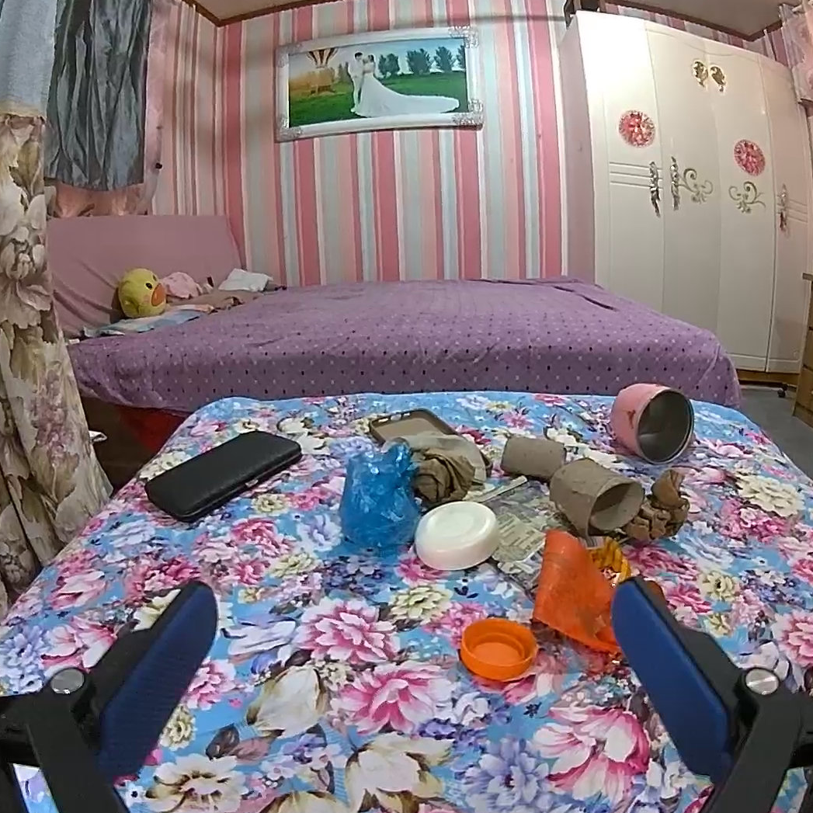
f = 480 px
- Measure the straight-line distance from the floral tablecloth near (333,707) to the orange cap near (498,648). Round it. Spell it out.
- Four inches
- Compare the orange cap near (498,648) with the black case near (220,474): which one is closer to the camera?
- The orange cap
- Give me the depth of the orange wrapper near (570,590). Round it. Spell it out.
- Ten inches
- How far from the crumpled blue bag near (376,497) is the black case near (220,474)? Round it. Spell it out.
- Seven inches
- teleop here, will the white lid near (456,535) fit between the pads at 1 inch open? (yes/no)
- No
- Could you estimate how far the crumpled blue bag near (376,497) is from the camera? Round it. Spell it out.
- Twelve inches
